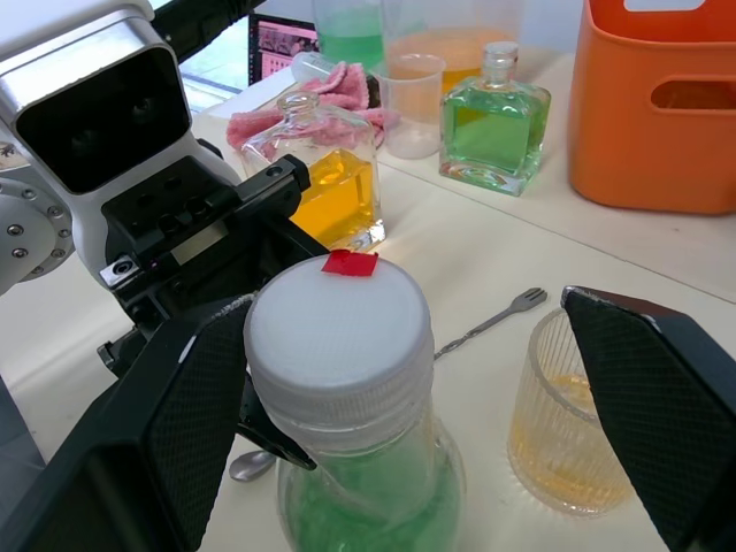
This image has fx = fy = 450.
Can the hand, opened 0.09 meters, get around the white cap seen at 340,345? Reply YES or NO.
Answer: YES
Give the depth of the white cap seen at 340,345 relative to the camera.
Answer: Depth: 8.2 centimeters.
